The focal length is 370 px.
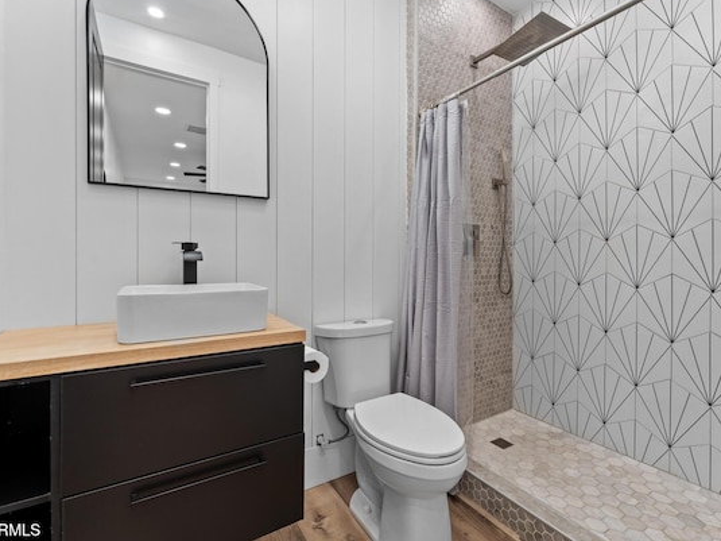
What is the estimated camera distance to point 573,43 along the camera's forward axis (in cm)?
209

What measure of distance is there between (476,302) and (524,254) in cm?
49

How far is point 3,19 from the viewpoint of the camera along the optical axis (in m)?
1.22

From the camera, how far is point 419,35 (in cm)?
203

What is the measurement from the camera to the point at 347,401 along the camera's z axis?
1.69 metres

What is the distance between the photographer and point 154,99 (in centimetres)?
144

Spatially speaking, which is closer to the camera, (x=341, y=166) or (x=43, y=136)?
(x=43, y=136)

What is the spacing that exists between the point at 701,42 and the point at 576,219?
927 millimetres

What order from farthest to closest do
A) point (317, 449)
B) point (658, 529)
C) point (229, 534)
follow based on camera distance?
1. point (317, 449)
2. point (658, 529)
3. point (229, 534)

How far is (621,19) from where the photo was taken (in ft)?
6.16

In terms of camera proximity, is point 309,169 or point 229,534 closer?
point 229,534

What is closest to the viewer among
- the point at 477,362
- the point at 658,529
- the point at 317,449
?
the point at 658,529

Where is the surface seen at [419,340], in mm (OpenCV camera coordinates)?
(302, 352, 1863)

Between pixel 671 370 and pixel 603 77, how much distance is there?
61.2 inches

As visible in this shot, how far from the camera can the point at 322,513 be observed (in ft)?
5.36

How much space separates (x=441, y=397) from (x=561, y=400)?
3.10ft

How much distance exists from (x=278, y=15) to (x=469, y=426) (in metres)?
2.07

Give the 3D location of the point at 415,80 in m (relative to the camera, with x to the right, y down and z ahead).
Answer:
(0.31, -1.04, 2.02)

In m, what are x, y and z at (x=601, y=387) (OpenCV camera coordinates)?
(1.33, 0.64, 1.99)

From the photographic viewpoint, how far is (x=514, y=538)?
146cm

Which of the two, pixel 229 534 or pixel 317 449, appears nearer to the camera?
pixel 229 534

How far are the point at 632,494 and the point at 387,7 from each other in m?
2.62

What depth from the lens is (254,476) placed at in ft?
3.74
